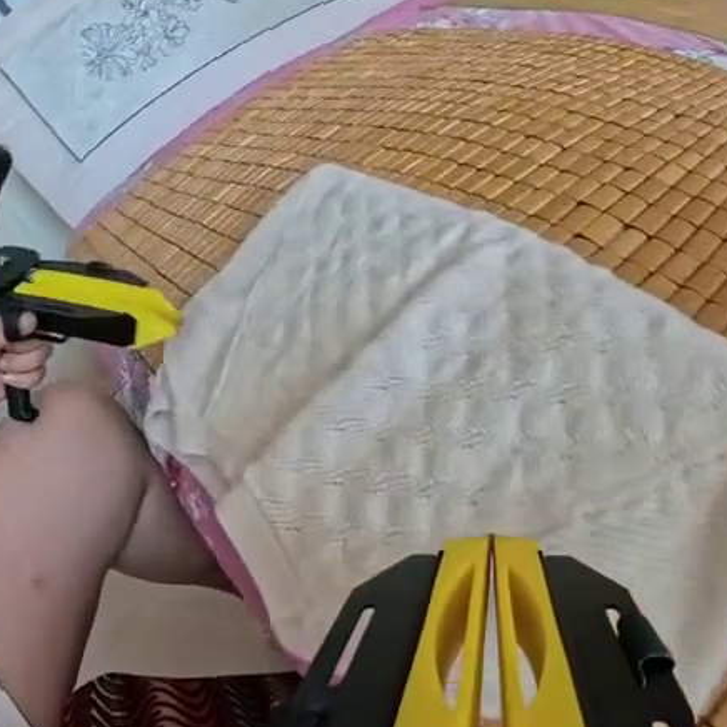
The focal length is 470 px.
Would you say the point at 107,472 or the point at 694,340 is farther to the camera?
the point at 107,472

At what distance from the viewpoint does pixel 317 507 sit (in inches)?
11.79

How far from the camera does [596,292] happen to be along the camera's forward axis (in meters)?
0.328

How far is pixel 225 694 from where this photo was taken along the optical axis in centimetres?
42.9

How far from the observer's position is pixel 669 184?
16.12 inches

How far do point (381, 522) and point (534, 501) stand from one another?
94 millimetres

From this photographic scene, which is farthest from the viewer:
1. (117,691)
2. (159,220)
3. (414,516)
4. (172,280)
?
(159,220)

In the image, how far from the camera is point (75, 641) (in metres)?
0.363

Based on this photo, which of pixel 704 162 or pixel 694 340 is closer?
pixel 694 340

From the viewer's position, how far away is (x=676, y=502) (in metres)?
0.214

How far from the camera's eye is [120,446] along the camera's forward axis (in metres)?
0.495

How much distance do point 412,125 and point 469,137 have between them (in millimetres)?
107

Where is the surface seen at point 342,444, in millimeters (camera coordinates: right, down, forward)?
(-15, 53, 322)

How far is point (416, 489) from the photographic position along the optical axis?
281 millimetres

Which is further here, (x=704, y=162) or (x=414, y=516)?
(x=704, y=162)

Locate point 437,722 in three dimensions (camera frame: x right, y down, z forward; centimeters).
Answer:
(0.9, 5.4, 5.7)

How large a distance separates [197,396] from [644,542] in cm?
37.8

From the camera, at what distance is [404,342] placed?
1.179 feet

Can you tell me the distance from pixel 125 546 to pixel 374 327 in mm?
344

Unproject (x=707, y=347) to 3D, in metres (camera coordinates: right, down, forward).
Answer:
(0.224, -0.027, 0.267)

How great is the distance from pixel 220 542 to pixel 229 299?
9.47 inches

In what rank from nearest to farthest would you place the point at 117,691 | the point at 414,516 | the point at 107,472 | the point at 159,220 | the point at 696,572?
the point at 696,572 → the point at 414,516 → the point at 117,691 → the point at 107,472 → the point at 159,220

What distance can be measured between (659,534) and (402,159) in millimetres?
522
